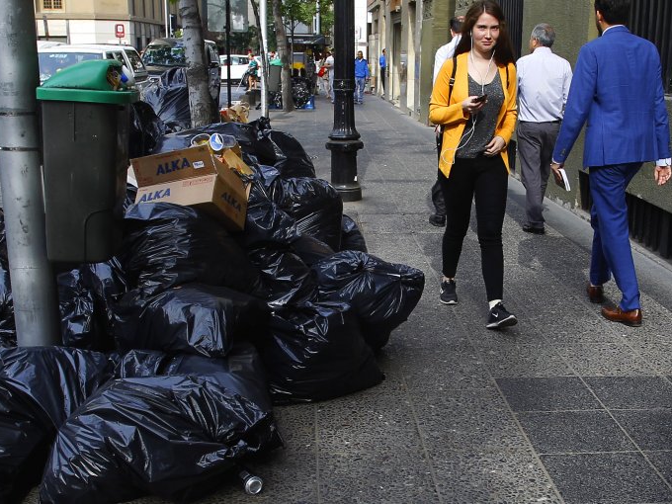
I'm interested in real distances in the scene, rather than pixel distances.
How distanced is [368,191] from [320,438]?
6.51 meters

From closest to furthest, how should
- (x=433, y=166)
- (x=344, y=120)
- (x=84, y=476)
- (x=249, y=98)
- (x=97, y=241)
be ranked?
(x=84, y=476) → (x=97, y=241) → (x=344, y=120) → (x=433, y=166) → (x=249, y=98)

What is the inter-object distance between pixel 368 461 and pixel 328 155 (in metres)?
10.4

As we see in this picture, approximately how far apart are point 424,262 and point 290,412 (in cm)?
296

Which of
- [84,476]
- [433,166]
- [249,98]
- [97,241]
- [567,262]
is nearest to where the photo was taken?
[84,476]

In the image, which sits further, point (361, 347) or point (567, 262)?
point (567, 262)

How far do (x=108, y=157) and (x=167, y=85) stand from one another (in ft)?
20.4

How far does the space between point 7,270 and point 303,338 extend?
162 centimetres

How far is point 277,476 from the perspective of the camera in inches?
132

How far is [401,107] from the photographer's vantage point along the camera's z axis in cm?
2512

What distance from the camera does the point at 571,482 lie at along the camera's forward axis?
3317 mm

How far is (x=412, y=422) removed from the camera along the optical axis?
3842 mm

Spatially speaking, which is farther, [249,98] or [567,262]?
[249,98]

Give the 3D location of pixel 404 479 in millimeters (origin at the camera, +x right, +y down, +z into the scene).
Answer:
(261, 867, 3339)

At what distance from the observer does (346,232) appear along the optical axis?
6361mm

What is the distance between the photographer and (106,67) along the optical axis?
11.1 feet

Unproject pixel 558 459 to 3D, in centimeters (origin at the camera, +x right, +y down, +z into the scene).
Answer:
(88, 82, 351)

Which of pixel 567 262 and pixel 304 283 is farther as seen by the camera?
pixel 567 262

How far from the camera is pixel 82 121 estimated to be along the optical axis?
10.9 ft

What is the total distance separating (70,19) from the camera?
194 ft

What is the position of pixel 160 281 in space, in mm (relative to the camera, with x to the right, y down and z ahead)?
(-766, 127, 3787)

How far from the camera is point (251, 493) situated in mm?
3175

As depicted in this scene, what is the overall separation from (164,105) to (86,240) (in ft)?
19.0
